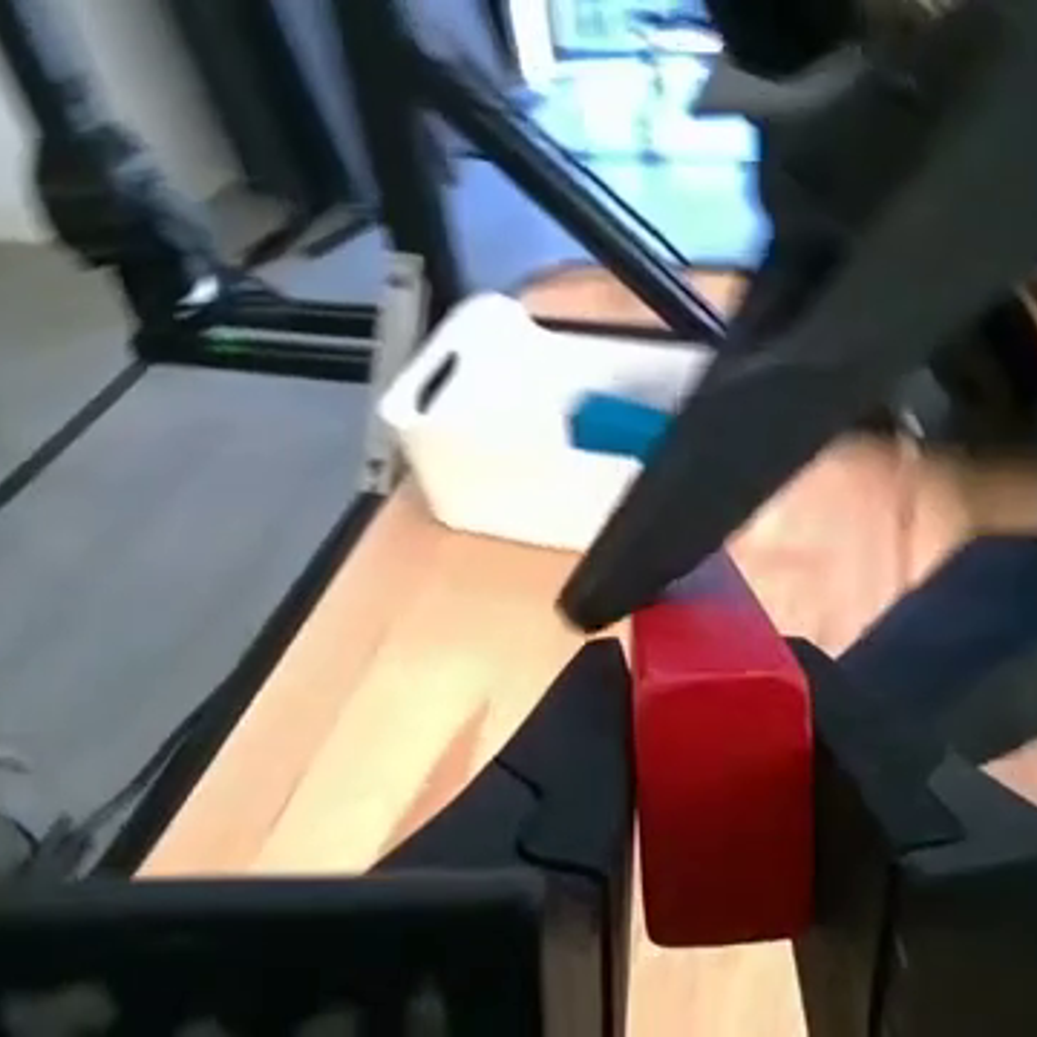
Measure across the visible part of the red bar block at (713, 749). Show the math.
Physical size ≈ 1.5 cm
Opposite edges: (634, 752), (810, 747)
Size in the image = √((810 − 634)² + (752 − 747)²) = 176 px
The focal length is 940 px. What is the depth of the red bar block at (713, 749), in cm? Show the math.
Depth = focal length × physical size / size in the image = 940 × 1.5 / 176 = 8.0 cm
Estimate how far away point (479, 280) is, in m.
0.612
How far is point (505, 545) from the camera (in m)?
0.546
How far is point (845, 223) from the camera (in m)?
0.106
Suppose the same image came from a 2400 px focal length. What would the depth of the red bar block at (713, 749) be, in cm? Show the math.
Depth = focal length × physical size / size in the image = 2400 × 1.5 / 176 = 20.5 cm
